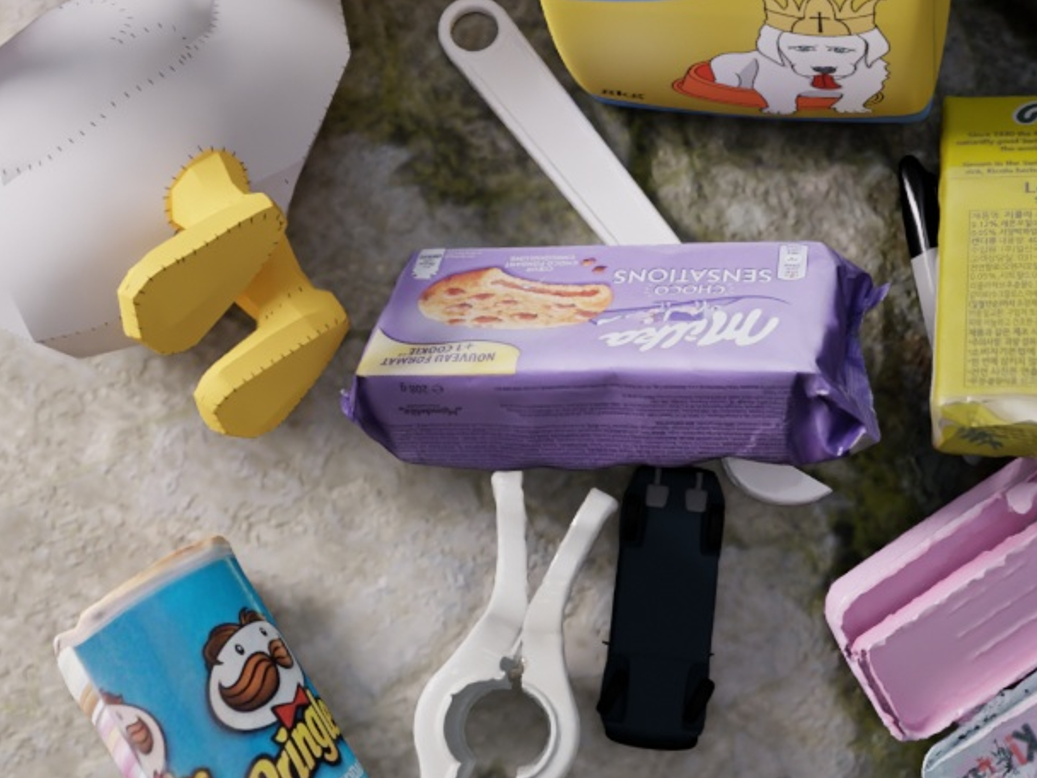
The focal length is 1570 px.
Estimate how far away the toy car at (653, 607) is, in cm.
63.4
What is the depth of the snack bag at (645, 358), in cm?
61.5
